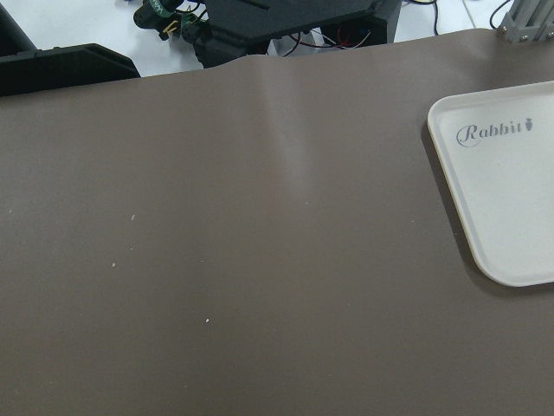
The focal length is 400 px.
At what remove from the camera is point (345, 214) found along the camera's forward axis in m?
0.42

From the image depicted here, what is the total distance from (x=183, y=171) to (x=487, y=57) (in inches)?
15.48

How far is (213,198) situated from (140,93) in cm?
18.7

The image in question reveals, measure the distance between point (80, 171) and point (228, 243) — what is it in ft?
0.68

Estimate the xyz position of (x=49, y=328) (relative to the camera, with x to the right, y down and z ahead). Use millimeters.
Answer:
(-226, 117, 398)

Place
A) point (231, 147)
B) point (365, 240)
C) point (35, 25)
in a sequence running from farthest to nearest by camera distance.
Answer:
point (35, 25), point (231, 147), point (365, 240)

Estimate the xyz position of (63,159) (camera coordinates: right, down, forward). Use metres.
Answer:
(-0.256, -0.060, 0.482)

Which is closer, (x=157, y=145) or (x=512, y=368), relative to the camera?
(x=512, y=368)

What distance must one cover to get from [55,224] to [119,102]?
17.2 cm

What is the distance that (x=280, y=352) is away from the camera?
37.0 centimetres

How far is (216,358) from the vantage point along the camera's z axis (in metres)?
0.37

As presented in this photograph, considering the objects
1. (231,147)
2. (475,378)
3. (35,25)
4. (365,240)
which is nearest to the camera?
(475,378)

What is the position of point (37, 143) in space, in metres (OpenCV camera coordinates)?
(-0.296, -0.083, 0.496)

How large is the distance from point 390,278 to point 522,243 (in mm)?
133

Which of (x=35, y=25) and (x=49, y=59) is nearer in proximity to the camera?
(x=49, y=59)

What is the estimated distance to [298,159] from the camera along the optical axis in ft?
1.49

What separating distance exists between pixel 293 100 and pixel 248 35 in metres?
0.11

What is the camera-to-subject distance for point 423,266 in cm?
39.2

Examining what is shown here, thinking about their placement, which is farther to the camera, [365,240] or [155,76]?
[155,76]

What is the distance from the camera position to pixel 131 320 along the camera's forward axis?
39.5 cm

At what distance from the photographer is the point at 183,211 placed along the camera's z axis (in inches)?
17.29

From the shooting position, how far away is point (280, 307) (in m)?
0.39

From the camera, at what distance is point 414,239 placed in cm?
40.4
